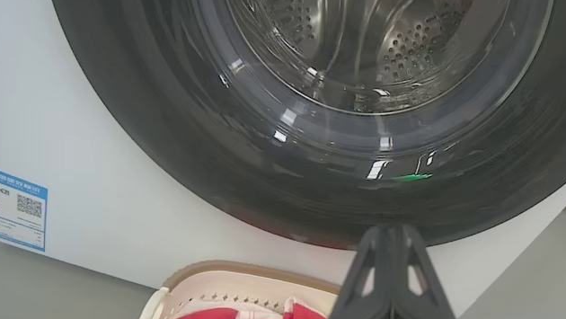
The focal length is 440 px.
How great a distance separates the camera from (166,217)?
1.757 ft

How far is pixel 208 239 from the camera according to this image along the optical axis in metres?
0.544

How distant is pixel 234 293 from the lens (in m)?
0.534

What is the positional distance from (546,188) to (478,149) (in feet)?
0.252

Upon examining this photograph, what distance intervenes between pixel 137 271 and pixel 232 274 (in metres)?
0.140

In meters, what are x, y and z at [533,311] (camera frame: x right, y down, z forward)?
(0.518, 0.323, 0.826)

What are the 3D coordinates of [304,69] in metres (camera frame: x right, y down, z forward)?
(0.023, -0.094, 0.466)

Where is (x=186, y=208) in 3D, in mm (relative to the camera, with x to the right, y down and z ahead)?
(-103, 54, 522)

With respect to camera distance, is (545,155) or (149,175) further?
(149,175)

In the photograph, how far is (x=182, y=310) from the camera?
0.520 meters

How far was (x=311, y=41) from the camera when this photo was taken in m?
0.449

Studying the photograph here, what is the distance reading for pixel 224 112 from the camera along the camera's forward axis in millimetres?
437

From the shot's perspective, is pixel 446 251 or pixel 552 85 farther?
pixel 446 251

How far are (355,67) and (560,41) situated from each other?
0.199 metres

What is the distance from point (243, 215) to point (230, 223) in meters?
0.046

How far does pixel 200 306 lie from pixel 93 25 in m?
0.310

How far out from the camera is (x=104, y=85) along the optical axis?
0.420 metres

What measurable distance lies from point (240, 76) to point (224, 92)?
0.024m

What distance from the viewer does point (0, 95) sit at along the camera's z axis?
0.482 meters

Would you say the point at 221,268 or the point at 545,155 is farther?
the point at 221,268

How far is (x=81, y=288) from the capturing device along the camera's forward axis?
600 millimetres
